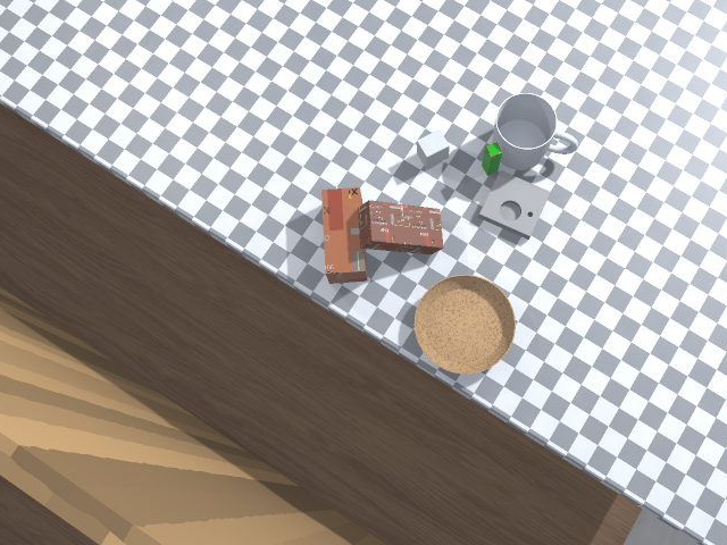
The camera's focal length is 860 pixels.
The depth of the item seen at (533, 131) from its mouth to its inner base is 3.0 in.
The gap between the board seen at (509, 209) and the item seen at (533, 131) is 0.5 in.
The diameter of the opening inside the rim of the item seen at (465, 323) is 5.1 in.
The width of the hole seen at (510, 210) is 1.2 in.
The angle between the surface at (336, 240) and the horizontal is 0 degrees.
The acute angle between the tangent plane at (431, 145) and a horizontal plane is 1 degree.
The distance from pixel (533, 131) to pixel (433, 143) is 6.0 in.
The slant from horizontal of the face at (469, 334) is 0 degrees.
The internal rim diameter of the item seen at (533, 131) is 3.1 in.
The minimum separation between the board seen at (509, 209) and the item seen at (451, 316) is 3.3 in.
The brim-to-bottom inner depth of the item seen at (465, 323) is 0.7 in.
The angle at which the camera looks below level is 75 degrees.
